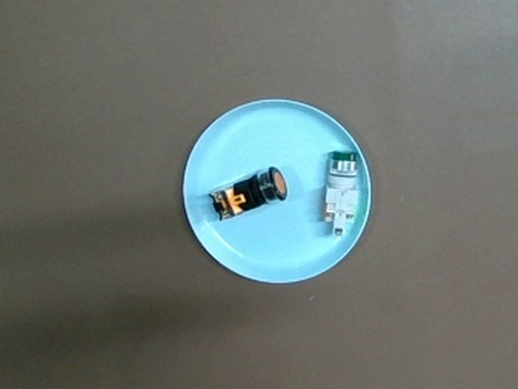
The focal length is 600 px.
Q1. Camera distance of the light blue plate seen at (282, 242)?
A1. 61.4 centimetres.

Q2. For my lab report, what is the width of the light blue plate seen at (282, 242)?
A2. 18.6 centimetres.

